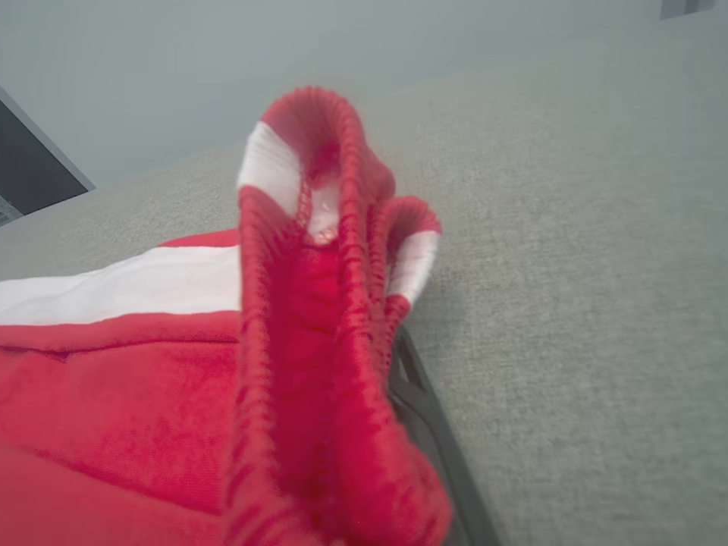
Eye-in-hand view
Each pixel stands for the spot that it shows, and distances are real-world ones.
Measured point to point, the point at (x=553, y=29) and the point at (x=653, y=256) are 0.486 meters apart.
Ranking the point at (x=653, y=256) and the point at (x=553, y=29) by depth, the farther comes out as the point at (x=553, y=29).
Checking the point at (x=155, y=106) against the point at (x=618, y=161), the one with less depth is the point at (x=618, y=161).
The range from the camera to the point at (x=107, y=223) is 0.261 meters.
